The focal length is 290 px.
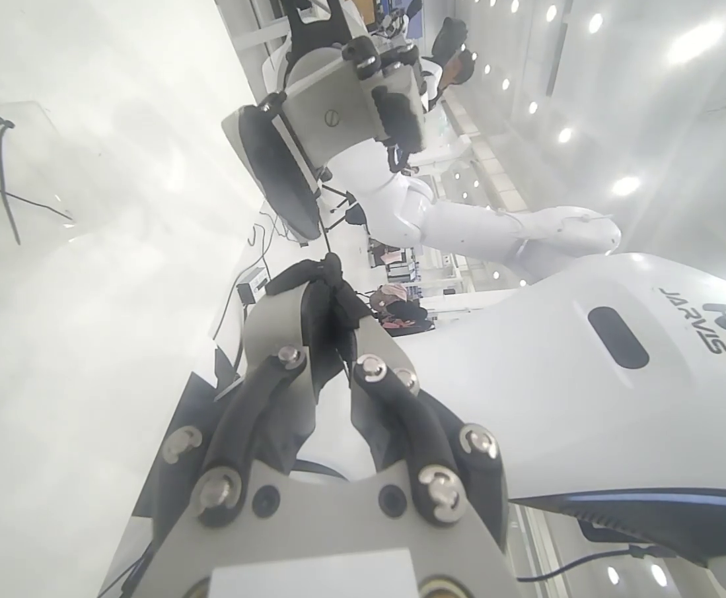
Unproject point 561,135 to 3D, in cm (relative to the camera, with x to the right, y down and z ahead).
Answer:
(301.7, -252.6, 475.9)

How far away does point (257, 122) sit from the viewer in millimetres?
142

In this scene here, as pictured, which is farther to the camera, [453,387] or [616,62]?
[616,62]

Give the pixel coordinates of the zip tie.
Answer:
(325,231)

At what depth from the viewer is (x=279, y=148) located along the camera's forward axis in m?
0.15

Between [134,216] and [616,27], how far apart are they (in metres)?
5.73

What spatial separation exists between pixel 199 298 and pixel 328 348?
1.157ft

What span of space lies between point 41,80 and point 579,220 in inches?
25.90

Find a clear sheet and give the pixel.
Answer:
[30,123]

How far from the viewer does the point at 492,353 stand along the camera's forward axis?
0.36m

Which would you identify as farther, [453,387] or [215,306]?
[215,306]

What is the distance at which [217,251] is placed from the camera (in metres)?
0.44

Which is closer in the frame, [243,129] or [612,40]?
[243,129]

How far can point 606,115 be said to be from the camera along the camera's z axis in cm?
411.3

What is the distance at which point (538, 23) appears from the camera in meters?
4.66

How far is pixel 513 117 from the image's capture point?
5547 millimetres

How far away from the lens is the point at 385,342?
10.5cm

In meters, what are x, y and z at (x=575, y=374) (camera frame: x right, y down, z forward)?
(0.206, 0.074, 0.314)

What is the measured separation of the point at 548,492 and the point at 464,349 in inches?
6.07
